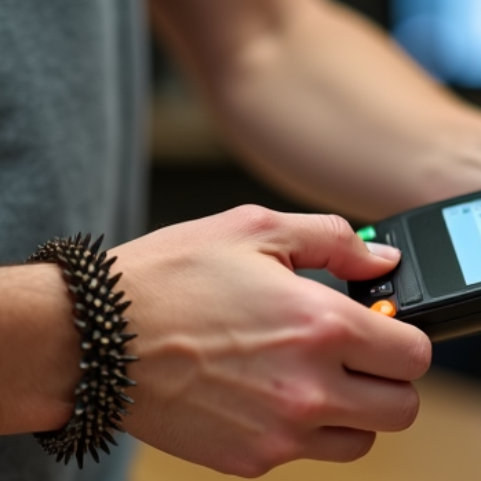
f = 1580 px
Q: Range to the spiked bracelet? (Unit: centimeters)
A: Somewhere near 60.1 centimetres.
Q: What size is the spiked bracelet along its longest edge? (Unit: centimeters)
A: I'd say 8.5 centimetres.
